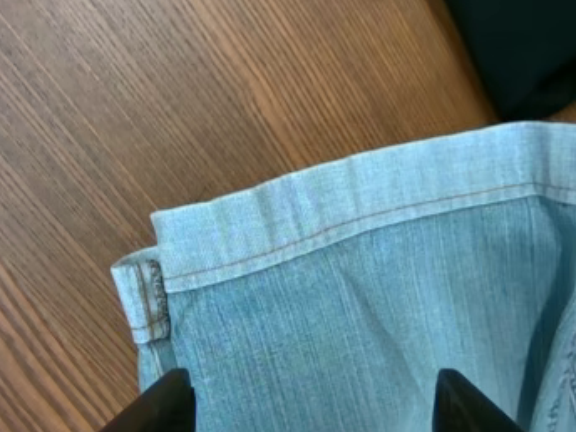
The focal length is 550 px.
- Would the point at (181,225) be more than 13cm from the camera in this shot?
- yes
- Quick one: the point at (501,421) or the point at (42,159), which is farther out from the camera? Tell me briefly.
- The point at (42,159), I'd say.
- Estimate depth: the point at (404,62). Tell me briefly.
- Maybe 25.2cm.
